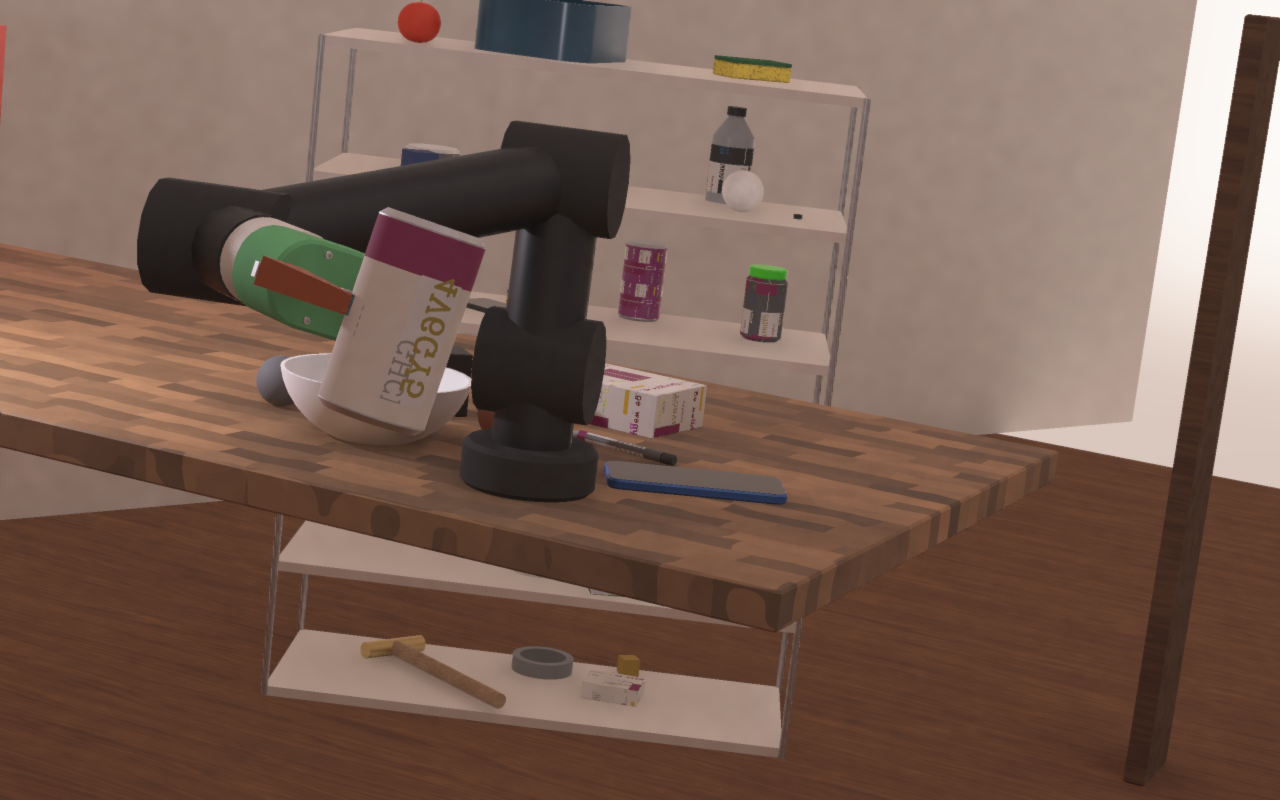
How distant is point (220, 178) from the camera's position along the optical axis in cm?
470.9

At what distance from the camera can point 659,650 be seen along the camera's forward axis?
4.199 meters

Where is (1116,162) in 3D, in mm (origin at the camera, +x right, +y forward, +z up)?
(1310, 6667, 653)

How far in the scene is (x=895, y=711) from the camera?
401.0 centimetres

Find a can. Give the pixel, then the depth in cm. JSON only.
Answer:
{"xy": [401, 322], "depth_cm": 139.7}

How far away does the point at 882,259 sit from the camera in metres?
6.089

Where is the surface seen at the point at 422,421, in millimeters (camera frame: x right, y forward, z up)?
(-127, 1421, -13)

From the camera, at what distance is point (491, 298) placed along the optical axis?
152.28 inches

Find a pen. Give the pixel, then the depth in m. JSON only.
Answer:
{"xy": [626, 447], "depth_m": 2.025}

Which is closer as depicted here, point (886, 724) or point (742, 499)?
point (742, 499)

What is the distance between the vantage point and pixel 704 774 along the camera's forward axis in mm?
3598

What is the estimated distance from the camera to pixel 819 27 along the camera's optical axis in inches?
226.56

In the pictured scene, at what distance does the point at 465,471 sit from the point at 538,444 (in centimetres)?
6.1

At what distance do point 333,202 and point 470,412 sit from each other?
0.470m

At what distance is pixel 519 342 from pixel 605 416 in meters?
0.316

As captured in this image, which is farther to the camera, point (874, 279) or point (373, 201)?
point (874, 279)

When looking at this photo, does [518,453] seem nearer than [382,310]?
No

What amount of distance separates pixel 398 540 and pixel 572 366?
18.3 centimetres

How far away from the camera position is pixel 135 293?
253.4cm
